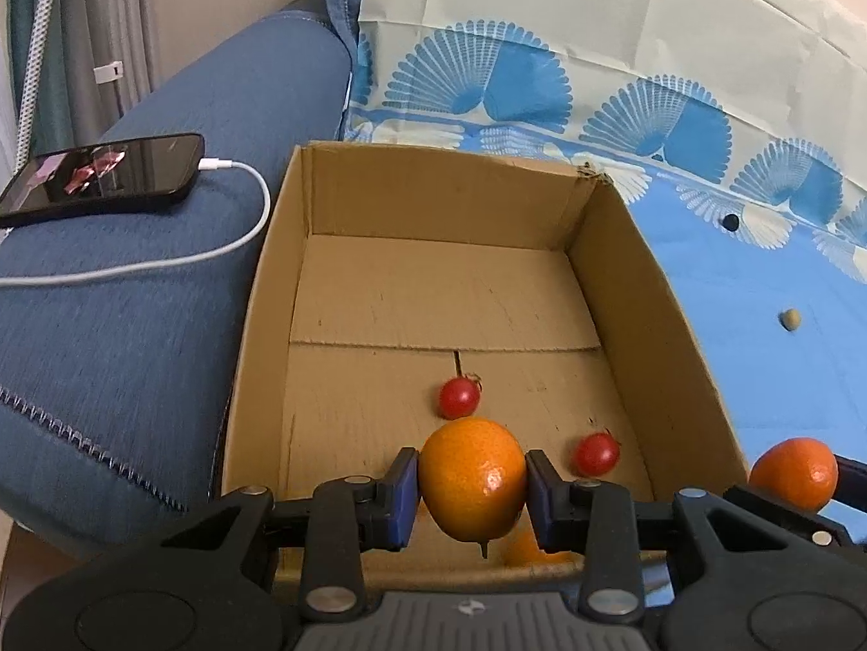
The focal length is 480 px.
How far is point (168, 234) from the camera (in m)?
0.241
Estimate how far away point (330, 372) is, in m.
0.349
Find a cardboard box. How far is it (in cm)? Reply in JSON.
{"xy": [407, 267], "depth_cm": 43.1}
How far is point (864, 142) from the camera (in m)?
0.635
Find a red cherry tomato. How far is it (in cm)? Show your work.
Pixel: (596, 453)
Edge pixels: (573, 458), (620, 450)
Apparent size = sqrt((620 - 573)**2 + (458 - 450)**2) = 48 px
Physical size ~ 3.4 cm
Depth = focal length * physical size / apparent size = 480 * 3.4 / 48 = 34.0 cm
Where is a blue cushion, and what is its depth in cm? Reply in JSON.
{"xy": [102, 386], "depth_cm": 18.3}
